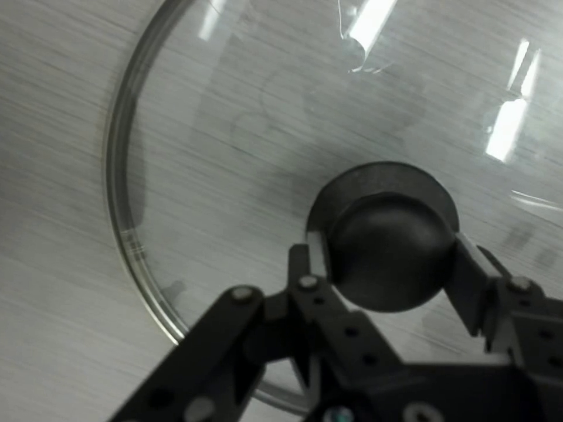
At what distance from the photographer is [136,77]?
19.4cm

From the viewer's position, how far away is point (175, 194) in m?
0.211

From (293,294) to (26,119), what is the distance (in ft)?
0.532

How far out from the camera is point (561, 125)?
0.587 feet

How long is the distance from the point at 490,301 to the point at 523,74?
10.3 cm

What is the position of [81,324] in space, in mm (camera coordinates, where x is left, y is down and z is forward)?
(111, 63, 245)

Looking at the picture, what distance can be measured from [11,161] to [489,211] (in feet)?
0.750

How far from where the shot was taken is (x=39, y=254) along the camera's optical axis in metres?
0.232

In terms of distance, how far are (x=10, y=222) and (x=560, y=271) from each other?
0.274 m

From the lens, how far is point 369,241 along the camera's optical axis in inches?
5.93

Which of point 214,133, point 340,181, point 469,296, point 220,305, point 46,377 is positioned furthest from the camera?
point 46,377

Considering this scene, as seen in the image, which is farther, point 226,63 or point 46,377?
point 46,377

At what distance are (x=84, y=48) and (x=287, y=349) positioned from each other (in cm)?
15.8

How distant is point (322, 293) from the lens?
0.396ft

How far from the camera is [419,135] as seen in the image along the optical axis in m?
0.187

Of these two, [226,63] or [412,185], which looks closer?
[412,185]

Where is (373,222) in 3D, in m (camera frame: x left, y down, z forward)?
(-0.032, 0.004, 0.149)

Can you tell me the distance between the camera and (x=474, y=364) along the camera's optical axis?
0.095 metres

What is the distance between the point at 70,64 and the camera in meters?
0.195

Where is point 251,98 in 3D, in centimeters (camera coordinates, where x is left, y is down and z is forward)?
(1.3, -5.0, 19.1)

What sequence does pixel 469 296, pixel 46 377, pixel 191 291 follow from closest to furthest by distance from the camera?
pixel 469 296, pixel 191 291, pixel 46 377

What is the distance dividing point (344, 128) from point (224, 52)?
2.40 inches

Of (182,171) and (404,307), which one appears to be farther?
(182,171)
